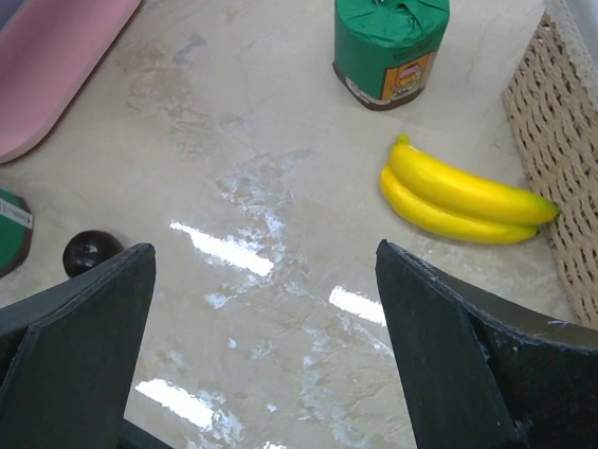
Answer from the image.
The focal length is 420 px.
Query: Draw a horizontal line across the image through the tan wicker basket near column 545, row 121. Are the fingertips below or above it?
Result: below
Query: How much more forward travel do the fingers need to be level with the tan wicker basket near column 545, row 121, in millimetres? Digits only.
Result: 222
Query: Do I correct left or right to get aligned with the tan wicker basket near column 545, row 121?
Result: right
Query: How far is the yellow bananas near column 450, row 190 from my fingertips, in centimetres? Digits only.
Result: 28.7
